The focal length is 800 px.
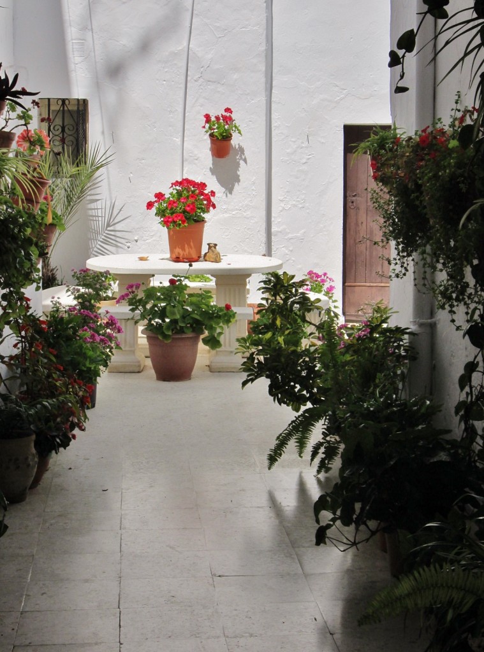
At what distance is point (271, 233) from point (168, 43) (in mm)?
2460

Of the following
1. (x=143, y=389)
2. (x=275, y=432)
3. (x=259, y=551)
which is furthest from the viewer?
(x=143, y=389)

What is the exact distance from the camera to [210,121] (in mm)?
9023

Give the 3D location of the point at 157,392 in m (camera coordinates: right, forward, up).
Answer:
(-0.71, 6.71, -0.56)

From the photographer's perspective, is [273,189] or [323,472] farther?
[273,189]

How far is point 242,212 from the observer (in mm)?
9336

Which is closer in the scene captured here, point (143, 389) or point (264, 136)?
point (143, 389)

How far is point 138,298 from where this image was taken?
24.3 ft

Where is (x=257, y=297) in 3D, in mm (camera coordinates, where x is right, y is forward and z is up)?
(187, 9391, 333)

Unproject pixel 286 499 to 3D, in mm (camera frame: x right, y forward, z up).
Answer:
(241, 4312, -937)

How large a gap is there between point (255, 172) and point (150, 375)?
122 inches

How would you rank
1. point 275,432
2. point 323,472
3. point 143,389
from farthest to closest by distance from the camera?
point 143,389, point 275,432, point 323,472

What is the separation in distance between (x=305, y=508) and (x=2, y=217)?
2.11m

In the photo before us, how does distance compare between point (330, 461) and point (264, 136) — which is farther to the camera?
point (264, 136)

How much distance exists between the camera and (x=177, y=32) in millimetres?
9086

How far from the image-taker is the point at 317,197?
934cm

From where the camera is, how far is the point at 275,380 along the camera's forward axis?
4539 millimetres

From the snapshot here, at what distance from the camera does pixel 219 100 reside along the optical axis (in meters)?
9.17

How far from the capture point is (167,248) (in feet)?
30.8

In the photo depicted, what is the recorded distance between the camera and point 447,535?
2.53m

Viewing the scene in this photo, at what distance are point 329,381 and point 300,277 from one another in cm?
547

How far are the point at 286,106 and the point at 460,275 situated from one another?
679cm

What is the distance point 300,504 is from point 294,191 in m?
5.69
